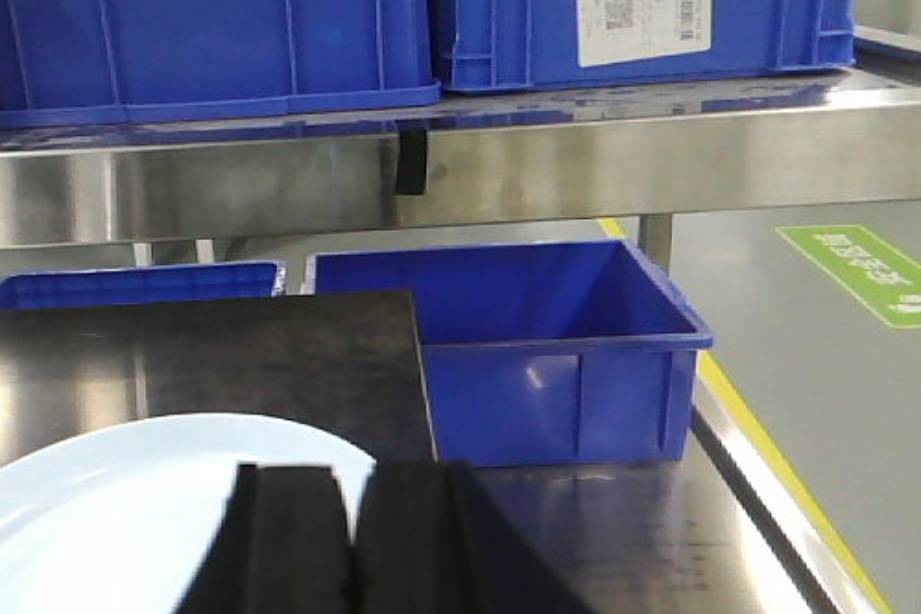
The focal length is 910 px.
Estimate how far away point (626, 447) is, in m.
1.127
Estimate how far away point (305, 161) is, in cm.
53.6
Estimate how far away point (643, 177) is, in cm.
53.7
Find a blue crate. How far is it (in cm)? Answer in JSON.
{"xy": [558, 345], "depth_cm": 106.6}
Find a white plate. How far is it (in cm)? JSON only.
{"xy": [21, 607], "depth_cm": 32.3}
